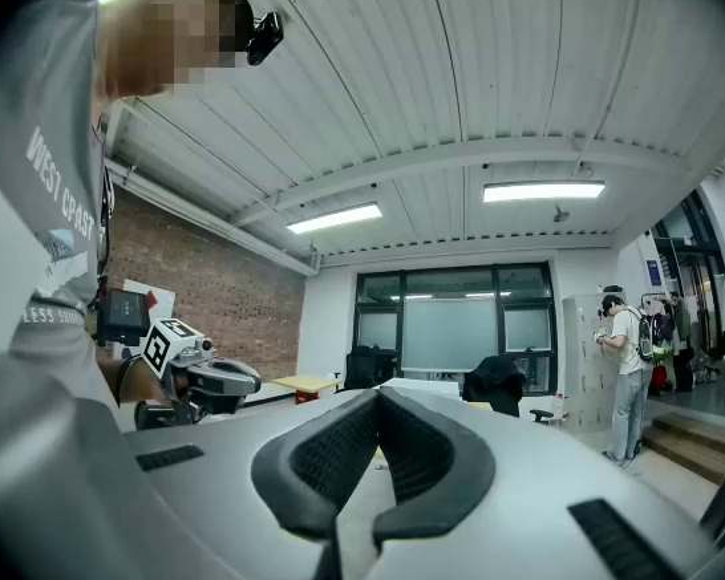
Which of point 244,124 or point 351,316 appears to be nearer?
point 244,124

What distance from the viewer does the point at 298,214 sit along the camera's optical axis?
2816 millimetres

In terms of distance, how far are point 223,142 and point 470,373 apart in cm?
330.7

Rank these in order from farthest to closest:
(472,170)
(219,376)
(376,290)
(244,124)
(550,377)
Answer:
1. (376,290)
2. (550,377)
3. (472,170)
4. (244,124)
5. (219,376)

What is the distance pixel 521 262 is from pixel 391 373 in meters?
3.148

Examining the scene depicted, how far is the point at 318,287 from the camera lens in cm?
433.4

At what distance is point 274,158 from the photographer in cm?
180.5

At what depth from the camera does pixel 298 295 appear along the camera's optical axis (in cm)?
428.1

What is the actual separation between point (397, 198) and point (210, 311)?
304.0cm

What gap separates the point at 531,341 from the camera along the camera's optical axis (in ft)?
8.613

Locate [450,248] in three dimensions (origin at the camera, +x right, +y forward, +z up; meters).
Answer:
(1.505, 3.191, 0.713)

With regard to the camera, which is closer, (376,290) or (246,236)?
(246,236)

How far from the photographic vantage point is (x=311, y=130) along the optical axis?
4.898ft

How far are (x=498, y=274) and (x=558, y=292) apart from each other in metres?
1.081

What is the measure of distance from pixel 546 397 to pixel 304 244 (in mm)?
5108

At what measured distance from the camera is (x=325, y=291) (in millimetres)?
4223

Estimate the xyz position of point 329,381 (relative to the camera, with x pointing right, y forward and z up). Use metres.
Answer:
(-0.422, 2.400, -1.154)

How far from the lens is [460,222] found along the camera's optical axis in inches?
104.17

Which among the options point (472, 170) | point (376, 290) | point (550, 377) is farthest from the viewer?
point (376, 290)

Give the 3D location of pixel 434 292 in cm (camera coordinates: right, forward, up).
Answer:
(136.4, 362.1, -5.0)

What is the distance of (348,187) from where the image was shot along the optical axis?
76.07 inches

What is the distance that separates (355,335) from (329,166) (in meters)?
3.036

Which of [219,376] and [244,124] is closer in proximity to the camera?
[219,376]
